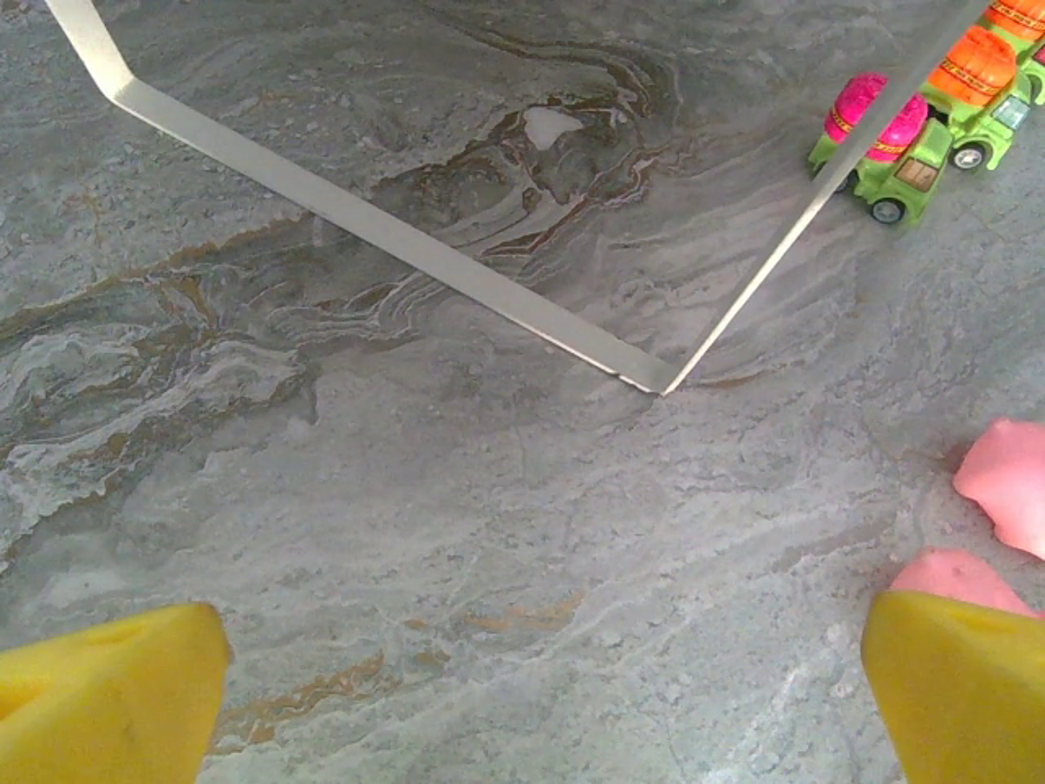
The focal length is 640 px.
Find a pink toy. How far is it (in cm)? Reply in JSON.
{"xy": [1000, 474], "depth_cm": 18.8}
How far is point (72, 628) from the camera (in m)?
0.154
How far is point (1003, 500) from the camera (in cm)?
19.0
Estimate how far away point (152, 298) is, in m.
0.187
